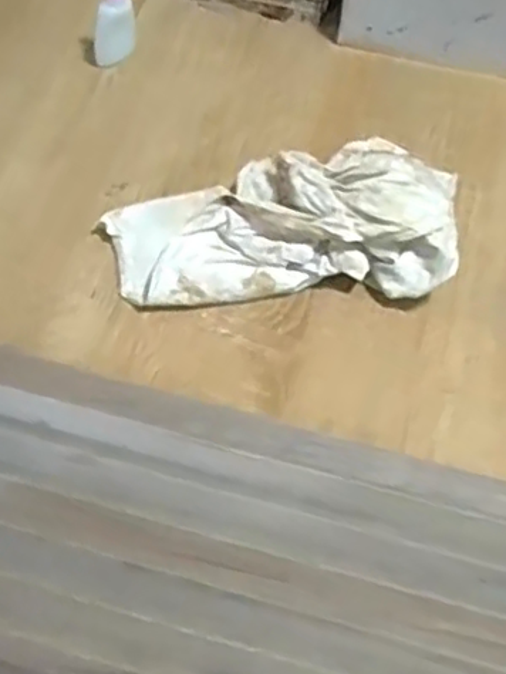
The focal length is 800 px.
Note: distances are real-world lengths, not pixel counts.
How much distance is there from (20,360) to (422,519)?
24.7cm

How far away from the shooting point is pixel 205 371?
1.720 feet

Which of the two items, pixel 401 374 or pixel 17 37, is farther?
pixel 17 37

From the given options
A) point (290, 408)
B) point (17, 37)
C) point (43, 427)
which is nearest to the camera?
point (43, 427)

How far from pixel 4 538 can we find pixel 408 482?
229mm

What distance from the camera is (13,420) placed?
43.2 centimetres

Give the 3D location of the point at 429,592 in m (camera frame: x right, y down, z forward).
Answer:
(0.087, 0.127, 0.417)

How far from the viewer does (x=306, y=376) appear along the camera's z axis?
53.3 cm

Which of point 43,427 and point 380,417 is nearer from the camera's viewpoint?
point 43,427

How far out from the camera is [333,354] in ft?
1.789

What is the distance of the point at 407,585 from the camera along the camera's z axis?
1.371 feet

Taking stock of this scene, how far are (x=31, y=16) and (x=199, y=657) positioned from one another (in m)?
0.566

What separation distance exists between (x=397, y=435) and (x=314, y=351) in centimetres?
7.7

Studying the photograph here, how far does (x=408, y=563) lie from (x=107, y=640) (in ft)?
0.511

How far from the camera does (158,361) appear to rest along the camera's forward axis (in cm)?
52.5

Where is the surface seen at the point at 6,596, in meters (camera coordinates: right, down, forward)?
(-0.118, 0.124, 0.380)

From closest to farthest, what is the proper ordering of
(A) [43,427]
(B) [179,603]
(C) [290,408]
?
(B) [179,603] → (A) [43,427] → (C) [290,408]

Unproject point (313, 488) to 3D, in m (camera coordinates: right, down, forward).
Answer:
(0.031, 0.080, 0.435)

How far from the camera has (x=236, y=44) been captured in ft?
2.311

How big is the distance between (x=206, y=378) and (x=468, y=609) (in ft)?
0.666

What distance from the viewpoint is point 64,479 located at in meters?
0.417

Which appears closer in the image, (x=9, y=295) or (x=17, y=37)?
(x=9, y=295)

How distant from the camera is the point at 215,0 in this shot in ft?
2.421
